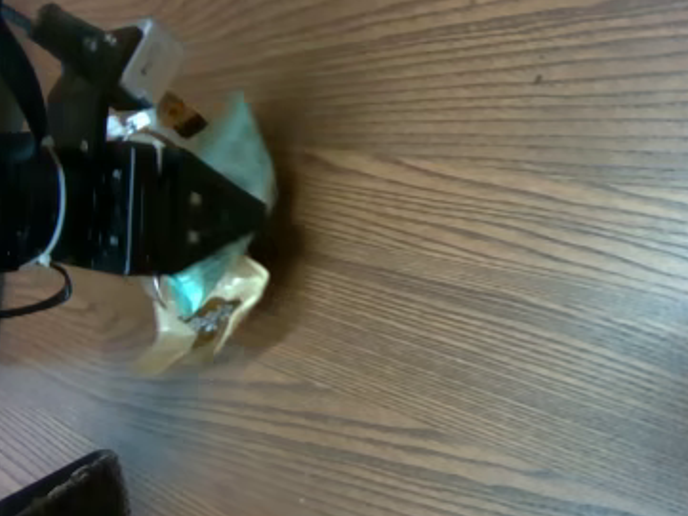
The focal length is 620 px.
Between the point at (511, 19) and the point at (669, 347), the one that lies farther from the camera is the point at (511, 19).
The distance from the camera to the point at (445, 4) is 387 mm.
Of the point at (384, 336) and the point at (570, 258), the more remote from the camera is the point at (384, 336).
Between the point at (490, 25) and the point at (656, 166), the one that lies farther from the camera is the point at (490, 25).
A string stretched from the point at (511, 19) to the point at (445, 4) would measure 49 mm.
